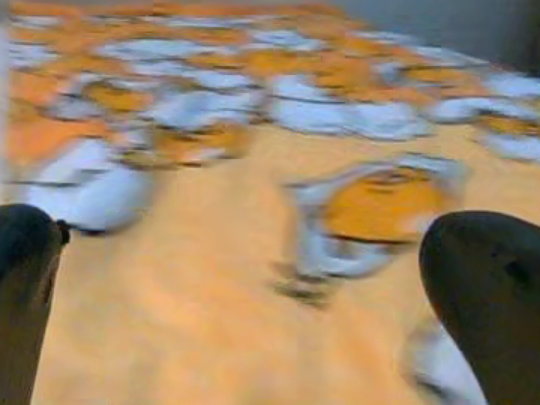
<question>Distance from point x=287, y=194 to point x=404, y=105? (in millimeters) No need to be exact.</question>
<answer>330 millimetres.</answer>
<question>Estimate the distance from the camera to point x=201, y=395. (in millimeters) No need to be exact.</question>
<answer>338 millimetres.</answer>
<question>For this image, determine the depth of point x=126, y=200. (in millimeters) No need to be exact.</question>
<answer>473 millimetres.</answer>
<question>In this picture, how far from the camera is point x=287, y=194? (in millimeters) No need to be exact.</question>
<answer>552 millimetres.</answer>
<question>Depth ordering question: point x=381, y=240 in front of point x=477, y=288 relative to the camera? Reply YES or NO.</question>
<answer>NO.</answer>
